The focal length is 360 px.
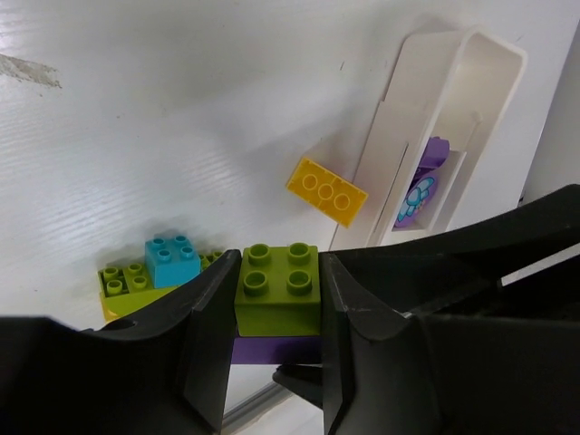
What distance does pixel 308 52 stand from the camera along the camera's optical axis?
0.832 feet

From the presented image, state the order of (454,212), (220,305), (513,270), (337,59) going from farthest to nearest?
(454,212)
(337,59)
(513,270)
(220,305)

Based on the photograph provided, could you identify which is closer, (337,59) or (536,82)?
(337,59)

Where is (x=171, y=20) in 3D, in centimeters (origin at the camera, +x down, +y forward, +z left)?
(-11.4, 20.0, 6.7)

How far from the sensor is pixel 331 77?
274 mm

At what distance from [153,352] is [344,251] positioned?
12.1cm

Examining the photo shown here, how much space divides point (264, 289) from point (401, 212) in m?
0.249

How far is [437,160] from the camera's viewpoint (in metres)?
0.303

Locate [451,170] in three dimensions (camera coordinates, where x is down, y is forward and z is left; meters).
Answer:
(-0.049, 0.345, -0.158)

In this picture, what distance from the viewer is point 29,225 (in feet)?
0.694

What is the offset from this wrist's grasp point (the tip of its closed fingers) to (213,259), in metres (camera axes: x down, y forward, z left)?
(0.015, 0.137, 0.055)

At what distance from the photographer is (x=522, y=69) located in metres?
0.296

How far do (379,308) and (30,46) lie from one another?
20.4cm

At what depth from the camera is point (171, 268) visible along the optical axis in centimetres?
24.3

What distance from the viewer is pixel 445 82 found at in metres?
0.253

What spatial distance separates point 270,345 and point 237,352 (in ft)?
0.044

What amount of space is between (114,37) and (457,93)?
297mm

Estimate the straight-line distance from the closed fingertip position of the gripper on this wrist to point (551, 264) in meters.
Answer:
0.128

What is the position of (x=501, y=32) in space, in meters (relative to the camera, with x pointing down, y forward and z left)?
(-0.189, 0.353, -0.212)

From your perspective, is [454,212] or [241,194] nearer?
[241,194]

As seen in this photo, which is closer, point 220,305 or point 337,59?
point 220,305

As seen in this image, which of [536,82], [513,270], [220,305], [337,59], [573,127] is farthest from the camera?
[573,127]

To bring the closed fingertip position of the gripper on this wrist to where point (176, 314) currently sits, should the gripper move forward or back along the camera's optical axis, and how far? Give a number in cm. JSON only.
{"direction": "back", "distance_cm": 6.8}

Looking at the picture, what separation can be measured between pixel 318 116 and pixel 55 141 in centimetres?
18.2

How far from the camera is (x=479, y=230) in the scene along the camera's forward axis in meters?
0.153

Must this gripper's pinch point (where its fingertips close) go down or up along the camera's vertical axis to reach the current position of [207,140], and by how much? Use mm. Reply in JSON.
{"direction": "up", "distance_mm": 72}

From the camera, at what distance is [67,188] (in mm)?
213
